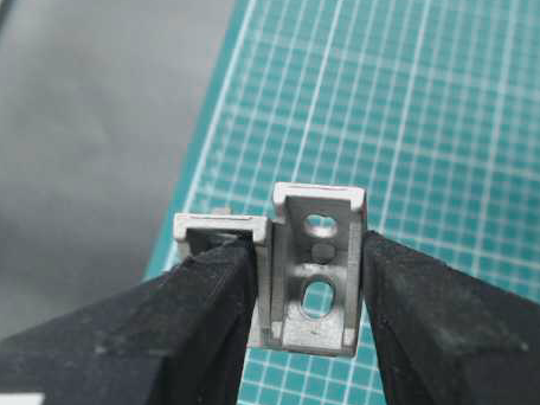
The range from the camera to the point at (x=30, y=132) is 42.4 cm.
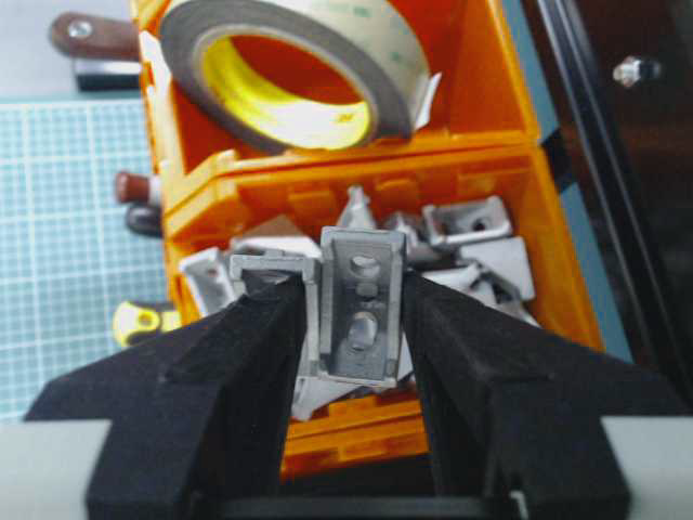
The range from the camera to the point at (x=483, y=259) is 30.6 cm.
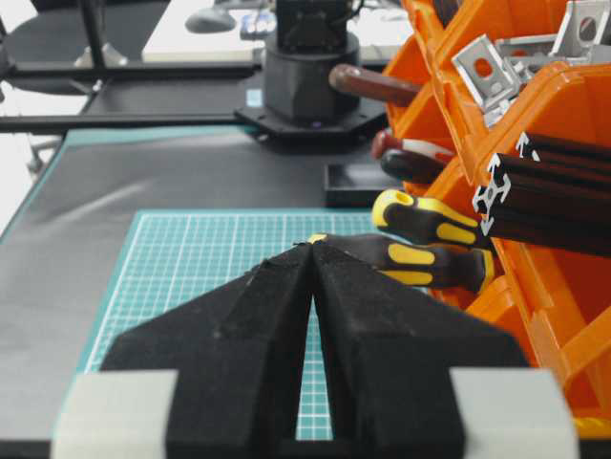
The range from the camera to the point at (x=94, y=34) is 89.6 cm.
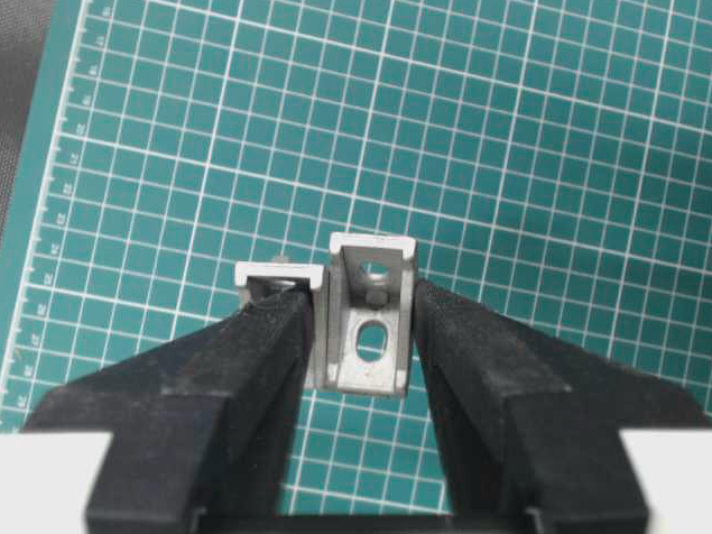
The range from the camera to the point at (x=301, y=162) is 25.3 cm.
